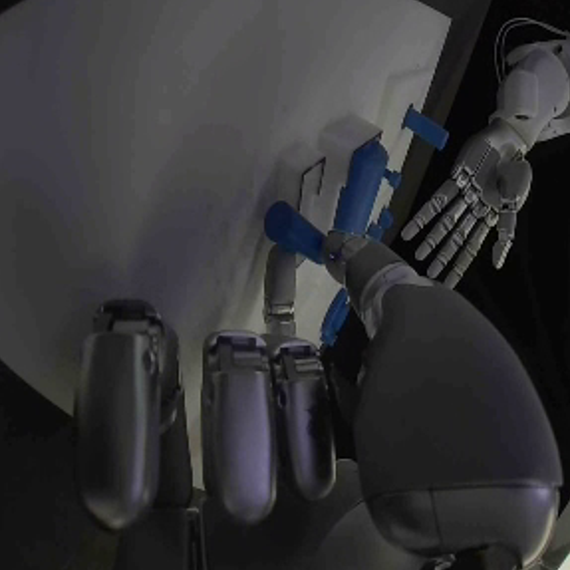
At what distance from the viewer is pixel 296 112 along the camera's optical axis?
4.35 inches

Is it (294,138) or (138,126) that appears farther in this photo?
(294,138)

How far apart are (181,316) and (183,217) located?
0.122 ft

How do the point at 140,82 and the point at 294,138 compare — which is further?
the point at 294,138

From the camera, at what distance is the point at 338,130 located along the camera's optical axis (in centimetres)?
13.6

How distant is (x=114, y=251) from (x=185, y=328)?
0.051 meters

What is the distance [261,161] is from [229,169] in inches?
0.68

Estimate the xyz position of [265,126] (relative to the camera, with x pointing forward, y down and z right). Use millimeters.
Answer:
(100, -50, -9)

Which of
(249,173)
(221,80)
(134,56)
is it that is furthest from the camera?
(249,173)

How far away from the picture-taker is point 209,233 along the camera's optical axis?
0.104 meters

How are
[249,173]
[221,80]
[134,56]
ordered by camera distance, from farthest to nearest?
[249,173], [221,80], [134,56]

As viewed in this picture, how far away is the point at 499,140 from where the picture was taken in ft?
0.879

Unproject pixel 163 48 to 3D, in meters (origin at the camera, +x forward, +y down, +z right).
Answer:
(0.055, -0.047, -0.032)

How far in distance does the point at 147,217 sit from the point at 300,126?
0.247 feet

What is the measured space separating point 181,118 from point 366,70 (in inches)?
4.61

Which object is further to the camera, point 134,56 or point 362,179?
point 362,179

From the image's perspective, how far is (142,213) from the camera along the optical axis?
74mm

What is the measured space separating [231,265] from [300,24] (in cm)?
8.7

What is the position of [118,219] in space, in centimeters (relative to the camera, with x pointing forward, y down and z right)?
(6.9, -1.5, -4.7)

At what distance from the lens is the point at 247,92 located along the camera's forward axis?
8.5 centimetres

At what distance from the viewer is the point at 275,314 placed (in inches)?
5.29

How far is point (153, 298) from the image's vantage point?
0.092m

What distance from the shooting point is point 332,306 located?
1.216 feet
